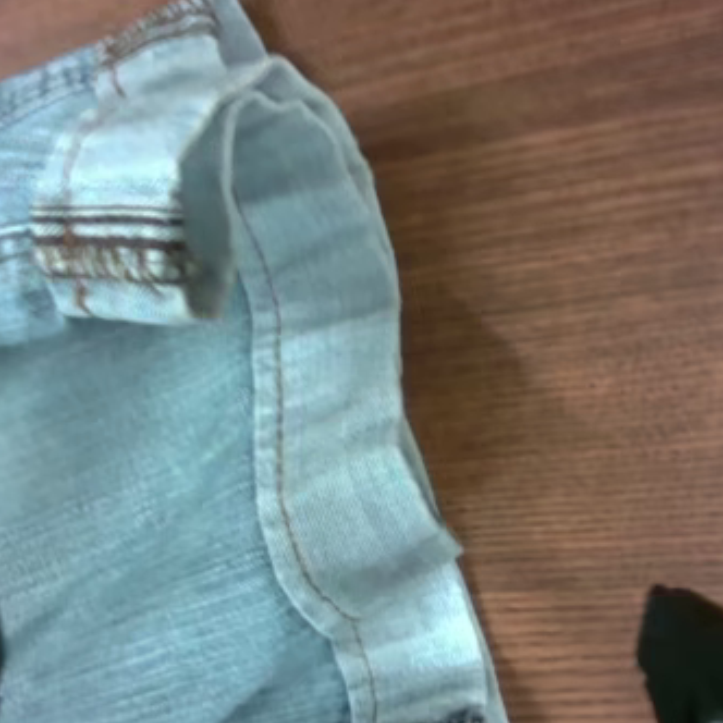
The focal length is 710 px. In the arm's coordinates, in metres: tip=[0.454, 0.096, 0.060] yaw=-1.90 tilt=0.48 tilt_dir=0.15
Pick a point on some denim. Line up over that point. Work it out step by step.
Denim: at (25, 325)
Spot straight below the gripper: (404, 512)
Gap right in the picture ≈ -0.093 m
Gap up in the picture ≈ 0.042 m
Picture right, in the arm's axes = (cos(yaw), sin(yaw)) = (cos(-1.90), sin(-1.90)) = (-0.323, -0.946)
Picture up, in the arm's axes = (-sin(yaw), cos(yaw)) = (0.946, -0.323)
Move = gap right × picture right + gap up × picture up = -0.093 × (-0.323, -0.946) + 0.042 × (0.946, -0.323) = (0.070, 0.074) m
Target = tip + move = (0.454, 0.096) + (0.070, 0.074) = (0.524, 0.170) m
Distance to move = √(0.070² + 0.074²) = 0.102 m
Lined up already (within 0.02 m)? 0.102 ≥ 0.02, so no
